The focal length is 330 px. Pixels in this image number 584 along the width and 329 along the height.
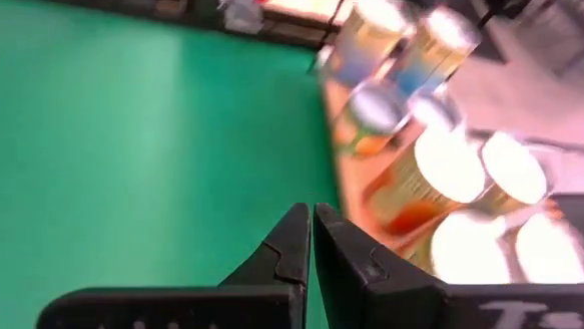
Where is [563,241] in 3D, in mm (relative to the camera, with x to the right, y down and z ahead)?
(199, 56, 241)

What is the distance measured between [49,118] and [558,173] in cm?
230.2

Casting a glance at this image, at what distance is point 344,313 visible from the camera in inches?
2.81

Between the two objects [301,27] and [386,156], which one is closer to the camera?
[386,156]

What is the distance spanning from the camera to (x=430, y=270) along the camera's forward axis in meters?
0.205

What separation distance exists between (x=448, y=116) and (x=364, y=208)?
0.150 meters

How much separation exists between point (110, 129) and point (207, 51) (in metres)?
0.168

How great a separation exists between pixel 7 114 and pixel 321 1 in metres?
0.440

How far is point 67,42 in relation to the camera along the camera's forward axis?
0.371 m

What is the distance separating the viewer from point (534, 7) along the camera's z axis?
9.385 feet

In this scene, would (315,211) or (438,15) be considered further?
(438,15)

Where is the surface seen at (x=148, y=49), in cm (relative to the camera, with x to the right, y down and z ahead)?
(-17.8, -14.2, 40.2)

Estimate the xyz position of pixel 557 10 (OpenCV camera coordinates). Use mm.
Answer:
(2119, -1227, 2631)

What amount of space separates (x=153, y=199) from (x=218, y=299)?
0.299 metres

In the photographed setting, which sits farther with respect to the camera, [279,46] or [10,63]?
[279,46]

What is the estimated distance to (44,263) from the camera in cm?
25.4

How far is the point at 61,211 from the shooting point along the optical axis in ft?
0.910

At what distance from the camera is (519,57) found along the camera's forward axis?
92.28 inches

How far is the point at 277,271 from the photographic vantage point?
6.3cm

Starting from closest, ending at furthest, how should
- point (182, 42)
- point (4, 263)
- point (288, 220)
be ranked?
point (288, 220) < point (4, 263) < point (182, 42)

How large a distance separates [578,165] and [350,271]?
2494mm

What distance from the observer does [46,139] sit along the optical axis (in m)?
0.306

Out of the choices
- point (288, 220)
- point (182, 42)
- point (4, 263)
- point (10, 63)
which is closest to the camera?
point (288, 220)
